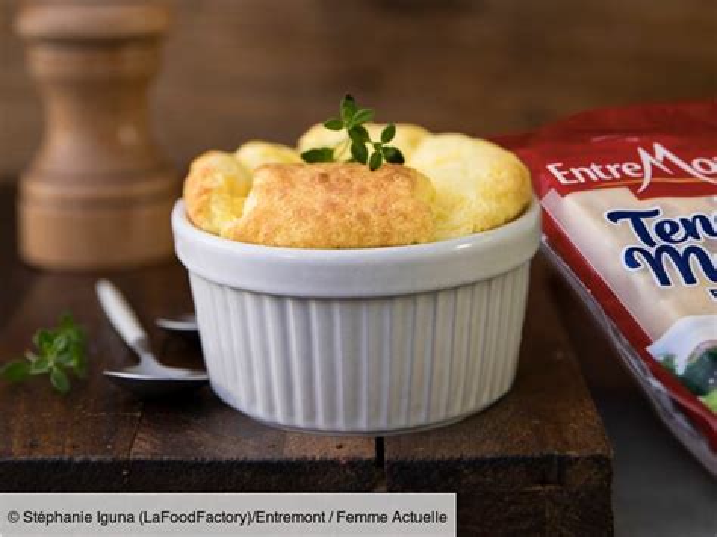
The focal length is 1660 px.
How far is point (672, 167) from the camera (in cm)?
51.7
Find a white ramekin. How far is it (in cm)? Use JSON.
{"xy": [360, 325], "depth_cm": 45.2}
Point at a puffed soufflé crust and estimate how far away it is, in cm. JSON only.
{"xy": [356, 192], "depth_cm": 45.2}
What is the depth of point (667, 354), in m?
0.47
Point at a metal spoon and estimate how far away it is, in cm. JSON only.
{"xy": [139, 344], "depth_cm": 52.2}
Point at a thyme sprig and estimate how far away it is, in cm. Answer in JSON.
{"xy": [357, 139], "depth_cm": 47.4}
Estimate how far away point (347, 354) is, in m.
0.46
